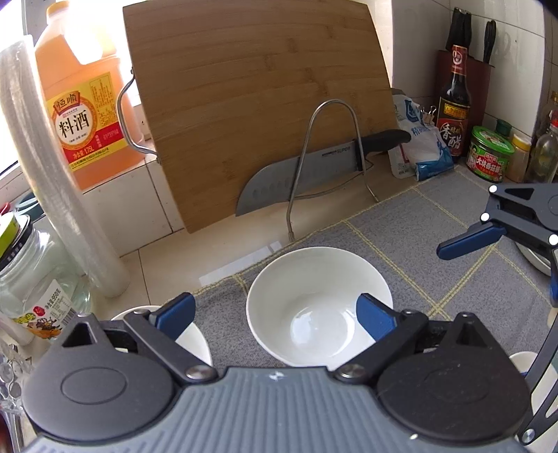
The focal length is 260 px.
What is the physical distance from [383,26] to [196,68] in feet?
1.214

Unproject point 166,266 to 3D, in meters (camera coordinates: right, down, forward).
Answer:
(-0.134, 0.040, 0.293)

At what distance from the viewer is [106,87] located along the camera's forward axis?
0.653ft

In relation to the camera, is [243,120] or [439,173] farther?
[439,173]

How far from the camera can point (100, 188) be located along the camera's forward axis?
0.249 m

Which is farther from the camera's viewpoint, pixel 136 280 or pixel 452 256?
pixel 136 280

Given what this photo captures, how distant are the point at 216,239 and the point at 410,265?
0.234 m

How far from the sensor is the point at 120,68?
200mm

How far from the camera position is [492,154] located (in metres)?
0.342

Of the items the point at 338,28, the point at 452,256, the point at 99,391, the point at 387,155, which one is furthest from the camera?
the point at 387,155

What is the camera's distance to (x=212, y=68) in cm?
20.9

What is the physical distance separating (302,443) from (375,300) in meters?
0.102

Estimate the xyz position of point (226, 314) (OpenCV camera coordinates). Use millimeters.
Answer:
(-47, 76, 234)

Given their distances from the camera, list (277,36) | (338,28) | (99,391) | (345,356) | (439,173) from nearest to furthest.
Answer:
1. (99,391)
2. (345,356)
3. (277,36)
4. (338,28)
5. (439,173)

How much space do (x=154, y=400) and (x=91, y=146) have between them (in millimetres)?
286

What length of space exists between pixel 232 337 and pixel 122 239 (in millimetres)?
202

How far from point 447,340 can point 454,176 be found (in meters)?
0.442

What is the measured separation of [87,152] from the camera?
22.2 centimetres

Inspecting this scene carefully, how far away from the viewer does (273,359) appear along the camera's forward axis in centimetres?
20.1

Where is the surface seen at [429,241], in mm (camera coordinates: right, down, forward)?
(190, 10, 283)

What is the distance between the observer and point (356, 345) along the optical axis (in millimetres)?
196

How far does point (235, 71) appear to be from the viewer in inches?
8.69

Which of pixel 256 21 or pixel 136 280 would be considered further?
pixel 136 280
